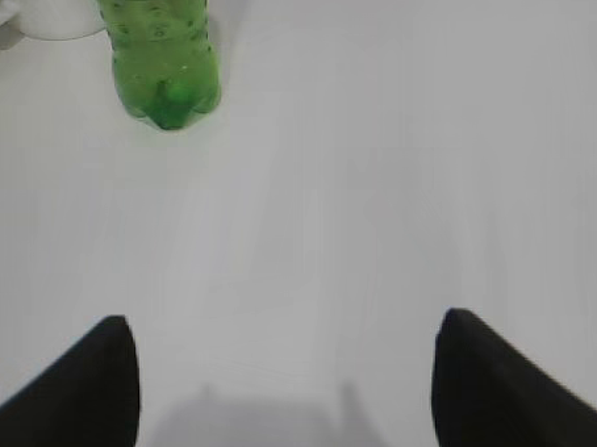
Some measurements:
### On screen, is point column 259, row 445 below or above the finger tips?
below

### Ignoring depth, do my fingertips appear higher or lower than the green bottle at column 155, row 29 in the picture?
lower

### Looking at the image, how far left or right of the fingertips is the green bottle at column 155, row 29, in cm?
5.8 centimeters left

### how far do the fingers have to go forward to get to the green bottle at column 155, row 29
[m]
0.213 meters

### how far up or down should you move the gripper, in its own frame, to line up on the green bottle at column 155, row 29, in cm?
3.3 centimeters up

